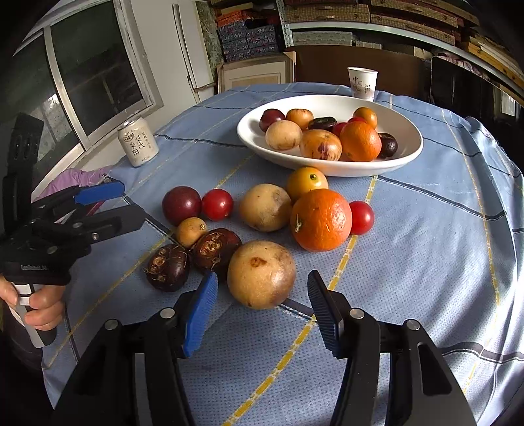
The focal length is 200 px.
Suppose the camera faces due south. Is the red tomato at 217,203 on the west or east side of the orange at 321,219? east
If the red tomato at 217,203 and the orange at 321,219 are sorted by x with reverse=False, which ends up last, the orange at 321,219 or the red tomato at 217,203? the orange
